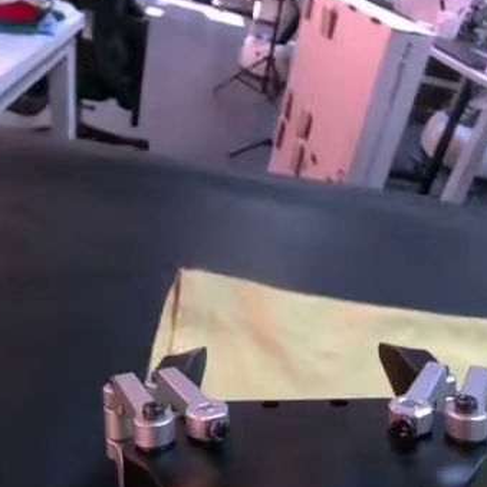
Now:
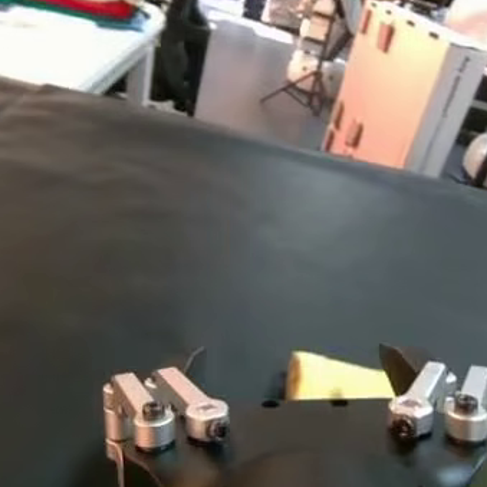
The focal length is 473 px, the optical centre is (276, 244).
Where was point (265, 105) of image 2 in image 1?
[218, 94]
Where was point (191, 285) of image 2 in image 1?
[56, 375]
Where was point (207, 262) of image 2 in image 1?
[82, 338]
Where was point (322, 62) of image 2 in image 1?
[274, 46]
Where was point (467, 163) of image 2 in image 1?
[425, 141]
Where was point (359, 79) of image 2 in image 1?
[306, 68]
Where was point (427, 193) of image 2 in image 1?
[359, 209]
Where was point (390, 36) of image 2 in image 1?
[333, 22]
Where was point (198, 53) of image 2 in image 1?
[139, 46]
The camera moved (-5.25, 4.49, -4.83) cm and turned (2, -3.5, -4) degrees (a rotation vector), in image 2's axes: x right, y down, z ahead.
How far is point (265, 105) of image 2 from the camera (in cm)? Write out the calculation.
Same point in image 1: (218, 94)
Lens distortion: small
Corrected for the turn = (218, 94) rotated by (-2, 3.5, 4) degrees = (257, 110)
Shift in x = 257 - 265 = -8 px, too small to triangulate
Estimated depth ≈ 336.2 cm
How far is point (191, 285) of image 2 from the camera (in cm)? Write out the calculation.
Same point in image 1: (56, 375)
Lens distortion: small
Corrected for the turn = (56, 375) rotated by (-2, 3.5, 4) degrees = (79, 375)
Shift in x = 79 - 191 = -112 px
Pixels from centre = 79 - 276 = -197 px
Depth = (focal length × move right - pixels from centre × move ahead) / shift = (473 × (-5.25) - (-197) × (-4.83)) / (-112) = (-2483.25 - 951.51) / (-112) = -3434.76 / (-112) = 30.7 cm
